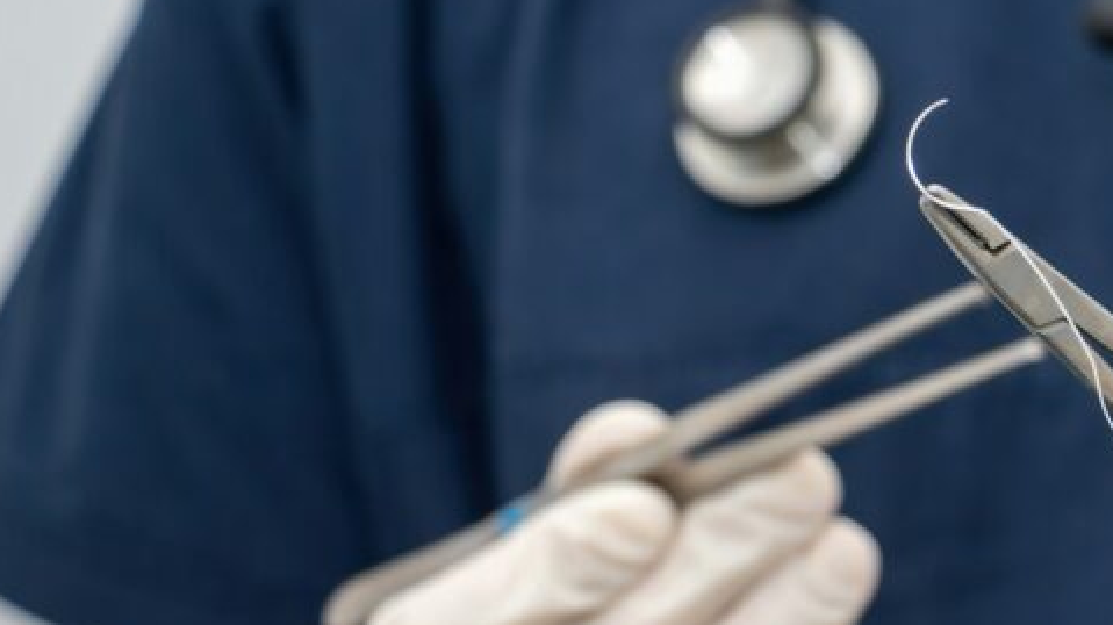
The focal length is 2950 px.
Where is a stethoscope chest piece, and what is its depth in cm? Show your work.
Position in the image: (772, 103)
Endpoints: (686, 170), (858, 40)
Size in pixels = √((858 - 686)² + (170 - 40)²) = 216 px
Actual size ≈ 4.3 cm
Distance from the camera = focal length · actual size / size in pixels = 2950 · 4.3 / 216 = 58.7 cm
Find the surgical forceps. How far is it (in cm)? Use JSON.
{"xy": [760, 451], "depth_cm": 53.4}
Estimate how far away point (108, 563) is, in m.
0.631
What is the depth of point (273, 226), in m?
0.656
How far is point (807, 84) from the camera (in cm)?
58.1
